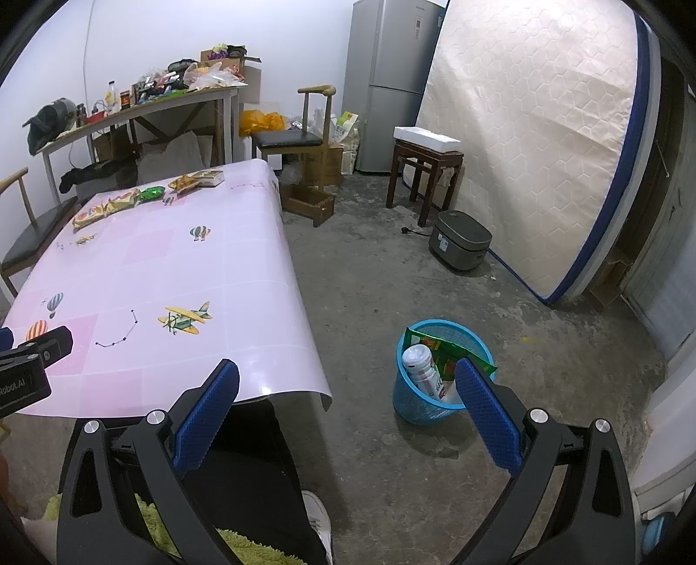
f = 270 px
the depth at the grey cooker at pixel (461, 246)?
Estimated at 1119 millimeters.

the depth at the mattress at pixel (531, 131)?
Estimated at 952 millimeters.

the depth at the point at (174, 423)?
Estimated at 65 millimeters.

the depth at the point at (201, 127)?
Estimated at 1538 millimeters.

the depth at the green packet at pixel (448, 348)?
Estimated at 555 millimeters.

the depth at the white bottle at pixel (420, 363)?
Estimated at 529 millimeters.

